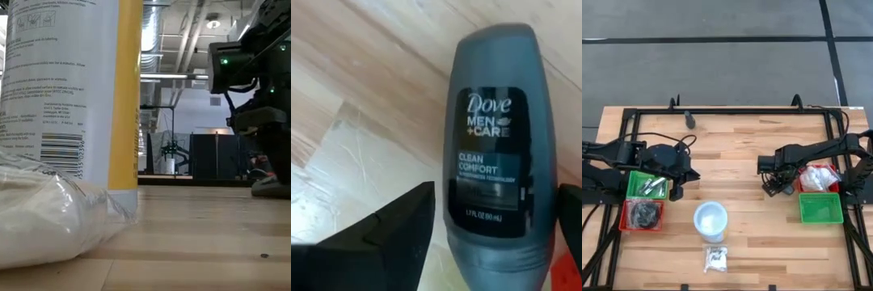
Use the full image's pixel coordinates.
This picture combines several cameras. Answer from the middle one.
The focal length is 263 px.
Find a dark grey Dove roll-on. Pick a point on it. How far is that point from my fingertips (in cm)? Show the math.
Where the fingertips would meet: at (496, 191), depth ≈ 10.9 cm
Dark grey Dove roll-on: at (493, 137), depth ≈ 8.9 cm
Forward = object depth − fingertip depth = 8.9 − 10.9 = -2.0 cm
Right of the fingertips ≈ -0.3 cm
Down from the fingertips ≈ -2.1 cm
Distance = √(forward² + right² + down²) = √((-2.0)² + (-0.3)² + (-2.1)²) = 2.9 cm
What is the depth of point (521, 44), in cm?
8.6
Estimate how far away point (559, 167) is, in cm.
12.9
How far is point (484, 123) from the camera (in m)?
0.089
